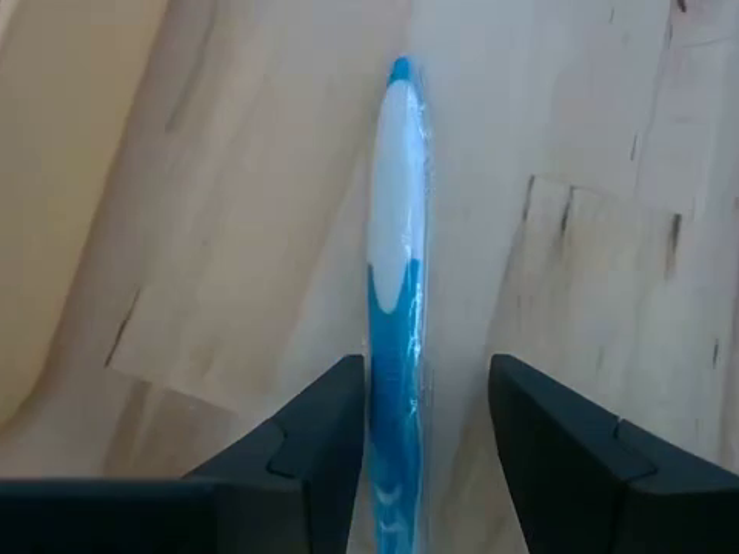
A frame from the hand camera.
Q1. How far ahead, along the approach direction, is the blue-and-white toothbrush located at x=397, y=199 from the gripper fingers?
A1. 0.023 meters more.

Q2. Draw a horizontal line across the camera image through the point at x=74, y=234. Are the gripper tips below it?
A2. Yes.

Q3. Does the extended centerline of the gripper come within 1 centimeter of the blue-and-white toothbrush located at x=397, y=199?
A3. no

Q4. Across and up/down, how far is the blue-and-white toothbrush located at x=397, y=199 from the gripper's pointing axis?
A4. You'd move 0.008 meters left and 0.033 meters up.

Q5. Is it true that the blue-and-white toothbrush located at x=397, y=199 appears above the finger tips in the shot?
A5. Yes.

